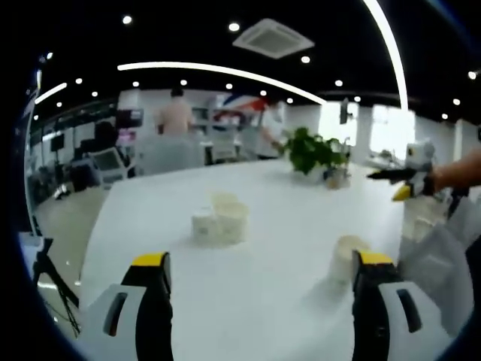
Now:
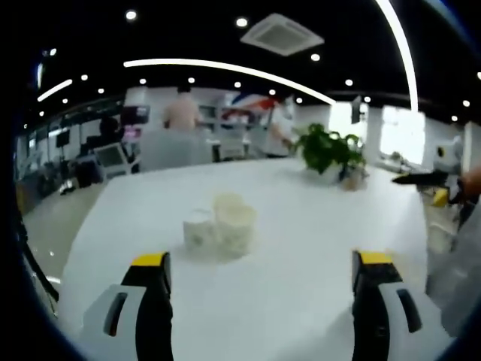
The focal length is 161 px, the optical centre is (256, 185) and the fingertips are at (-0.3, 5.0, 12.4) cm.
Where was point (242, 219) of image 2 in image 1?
[238, 213]
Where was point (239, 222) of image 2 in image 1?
[236, 215]
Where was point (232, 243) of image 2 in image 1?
[230, 233]
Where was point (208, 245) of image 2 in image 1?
[211, 236]
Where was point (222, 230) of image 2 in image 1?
[222, 223]
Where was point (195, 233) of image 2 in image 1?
[201, 225]
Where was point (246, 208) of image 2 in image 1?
[240, 205]
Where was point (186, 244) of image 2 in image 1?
[193, 235]
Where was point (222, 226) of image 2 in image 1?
[222, 220]
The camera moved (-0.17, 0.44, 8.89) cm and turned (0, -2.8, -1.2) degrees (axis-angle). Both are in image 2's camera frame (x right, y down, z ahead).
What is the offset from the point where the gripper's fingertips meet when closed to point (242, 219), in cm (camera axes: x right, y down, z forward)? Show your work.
Same point in image 1: (238, 213)
Lens distortion: small
With the camera's turn undone = (238, 213) rotated by (0, 2.8, 1.2) degrees = (245, 213)
Disparity in y = 213 - 219 = -6 px, too small to triangulate
Depth by eye ~ 28.4 cm
Right of the camera ~ -2.6 cm
Down from the camera ~ 6.3 cm
From the fingertips = (right, down, depth) - fingertips = (-2.6, 6.3, 28.4) - (-0.3, 5.0, 12.4) = (-2.3, 1.3, 16.0) cm
Between the fingers? no
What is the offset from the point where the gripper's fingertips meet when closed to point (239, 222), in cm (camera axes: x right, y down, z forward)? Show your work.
Same point in image 1: (236, 215)
Lens distortion: small
With the camera's turn undone = (236, 215) rotated by (0, 2.8, 1.2) degrees = (243, 215)
Disparity in y = 215 - 222 = -7 px, too small to triangulate
Depth by eye ~ 27.6 cm
Right of the camera ~ -3.1 cm
Down from the camera ~ 6.5 cm
From the fingertips = (right, down, depth) - fingertips = (-3.1, 6.5, 27.6) - (-0.3, 5.0, 12.4) = (-2.8, 1.5, 15.2) cm
Between the fingers? no
